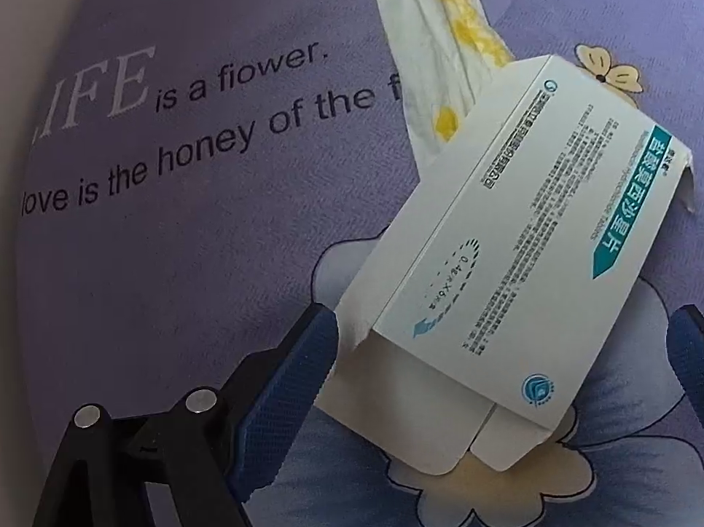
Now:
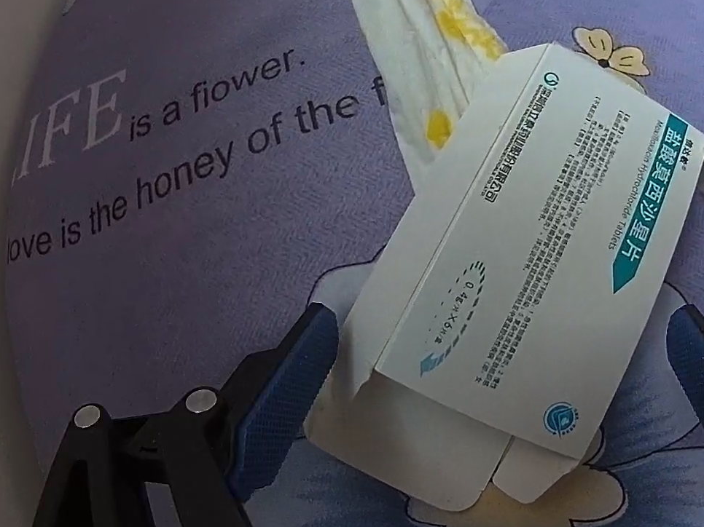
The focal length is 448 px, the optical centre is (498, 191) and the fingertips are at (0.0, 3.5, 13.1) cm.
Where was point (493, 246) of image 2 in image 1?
[487, 227]
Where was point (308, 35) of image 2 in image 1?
[332, 31]
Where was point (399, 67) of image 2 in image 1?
[415, 67]
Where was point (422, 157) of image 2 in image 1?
[429, 148]
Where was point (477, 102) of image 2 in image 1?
[483, 102]
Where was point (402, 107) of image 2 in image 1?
[415, 103]
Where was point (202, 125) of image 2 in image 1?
[226, 104]
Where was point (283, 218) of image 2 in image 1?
[297, 193]
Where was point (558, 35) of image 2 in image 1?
[561, 49]
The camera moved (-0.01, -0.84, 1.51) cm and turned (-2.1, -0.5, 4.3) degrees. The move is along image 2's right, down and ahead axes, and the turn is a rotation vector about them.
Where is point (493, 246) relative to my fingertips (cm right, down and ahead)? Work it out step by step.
Same point in image 1: (487, 227)
Lens distortion: small
With the camera's turn undone = (487, 227) rotated by (2.1, 0.5, -4.3) degrees = (493, 211)
Shift in y = 211 − 246 = -35 px
Pixels from centre = 211 − 191 = 20 px
Depth = (focal length × move down − pixels from centre × move ahead) ÷ shift = (448 × (-0.84) − 20 × 1.51) ÷ (-35) = (-376.32 − 30.2) ÷ (-35) = -406.52 ÷ (-35) = 11.6 cm
Right of the camera = (x − centre x) × depth ÷ focal length = (493 − 498) × 11.6 ÷ 448 = -0.1 cm
Down from the camera = (y − centre y) × depth ÷ focal length = (246 − 191) × 11.6 ÷ 448 = 1.4 cm
From the fingertips = (right, down, depth) − fingertips = (-0.1, 1.4, 11.6) − (0.0, 3.5, 13.1) = (-0.1, -2.1, -1.5) cm
Between the fingers? no
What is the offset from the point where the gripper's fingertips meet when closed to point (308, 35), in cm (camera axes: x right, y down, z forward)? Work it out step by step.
Same point in image 1: (332, 31)
Lens distortion: too large to triangulate
Depth by eye ≈ 16.7 cm
Right of the camera ≈ -7.9 cm
Down from the camera ≈ -6.5 cm
From the fingertips = (right, down, depth) − fingertips = (-7.9, -6.5, 16.7) − (0.0, 3.5, 13.1) = (-7.9, -10.0, 3.6) cm
Between the fingers? no
